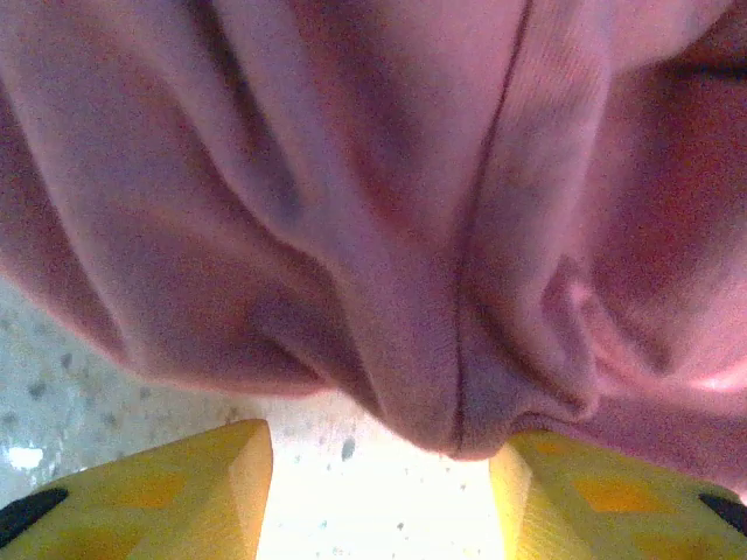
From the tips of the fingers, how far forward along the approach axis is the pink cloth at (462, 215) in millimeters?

14 mm.

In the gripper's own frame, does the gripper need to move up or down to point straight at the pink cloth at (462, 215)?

Up.

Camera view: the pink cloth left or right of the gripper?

Right.

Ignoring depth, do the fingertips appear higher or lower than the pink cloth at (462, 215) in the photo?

Lower.

